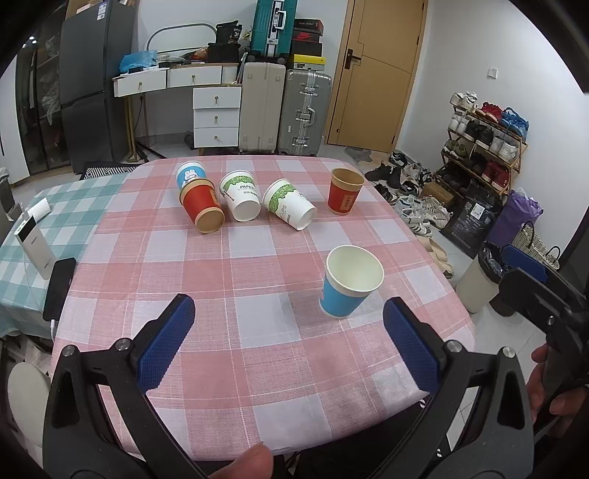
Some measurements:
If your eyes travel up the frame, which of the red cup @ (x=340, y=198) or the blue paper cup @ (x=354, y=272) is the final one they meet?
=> the red cup
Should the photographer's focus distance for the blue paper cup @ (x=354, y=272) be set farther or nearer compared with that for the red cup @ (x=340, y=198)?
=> nearer
